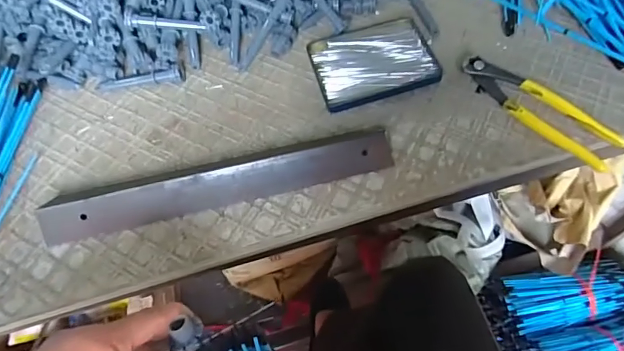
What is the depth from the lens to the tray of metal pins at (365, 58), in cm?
48.5
